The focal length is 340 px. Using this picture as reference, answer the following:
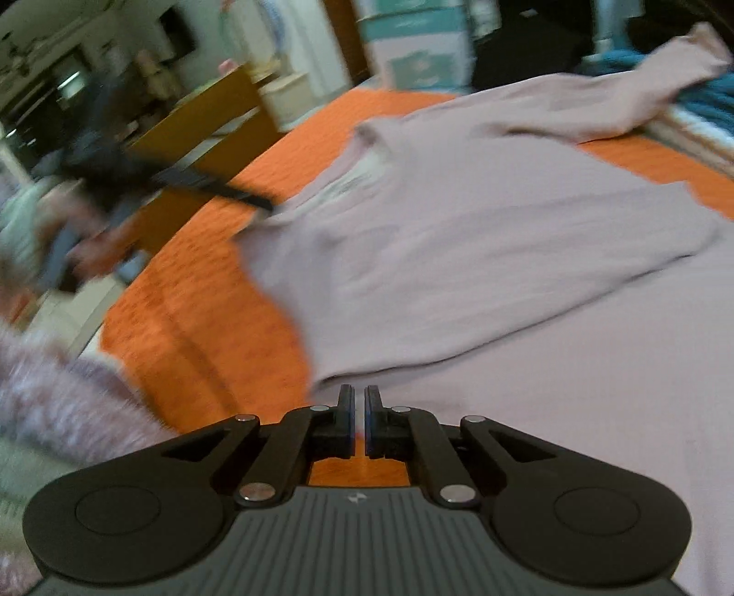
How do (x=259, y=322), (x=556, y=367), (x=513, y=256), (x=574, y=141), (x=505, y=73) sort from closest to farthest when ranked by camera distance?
(x=556, y=367), (x=513, y=256), (x=259, y=322), (x=574, y=141), (x=505, y=73)

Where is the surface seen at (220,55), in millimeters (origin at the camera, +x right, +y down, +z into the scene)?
(-1423, -2621, 2530)

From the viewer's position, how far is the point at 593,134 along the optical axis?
307 millimetres

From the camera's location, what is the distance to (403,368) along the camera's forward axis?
218mm

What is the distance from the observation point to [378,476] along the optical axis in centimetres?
18.4

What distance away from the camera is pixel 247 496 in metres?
0.053

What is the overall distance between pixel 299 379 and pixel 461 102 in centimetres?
40.0

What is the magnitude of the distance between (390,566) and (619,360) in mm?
212

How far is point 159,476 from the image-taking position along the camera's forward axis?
0.178ft

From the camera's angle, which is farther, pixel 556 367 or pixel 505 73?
pixel 505 73

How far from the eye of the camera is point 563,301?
0.673 ft

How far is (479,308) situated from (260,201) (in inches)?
6.65

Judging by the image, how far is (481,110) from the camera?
14.20 inches

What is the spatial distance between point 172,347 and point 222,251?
0.394 ft

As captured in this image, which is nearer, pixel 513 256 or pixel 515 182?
pixel 513 256

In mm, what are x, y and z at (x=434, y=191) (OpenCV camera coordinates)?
(70, -115, 304)

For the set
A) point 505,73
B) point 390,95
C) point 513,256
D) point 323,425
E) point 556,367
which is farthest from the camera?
point 390,95

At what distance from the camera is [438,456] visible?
0.228 ft

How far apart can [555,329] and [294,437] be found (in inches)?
7.42

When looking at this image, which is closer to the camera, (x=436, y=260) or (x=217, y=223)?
(x=436, y=260)

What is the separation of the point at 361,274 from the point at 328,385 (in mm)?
91

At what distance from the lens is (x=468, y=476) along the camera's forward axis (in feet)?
0.200

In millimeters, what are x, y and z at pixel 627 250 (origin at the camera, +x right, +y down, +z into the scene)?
(214, -50, 208)
